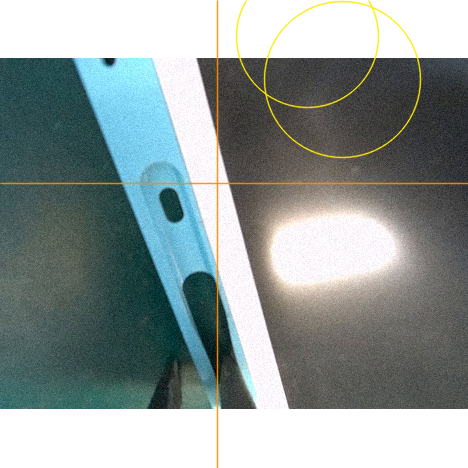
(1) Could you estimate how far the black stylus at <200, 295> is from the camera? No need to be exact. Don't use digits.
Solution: eight centimetres
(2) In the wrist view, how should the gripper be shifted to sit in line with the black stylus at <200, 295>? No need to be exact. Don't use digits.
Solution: left: zero centimetres and up: three centimetres
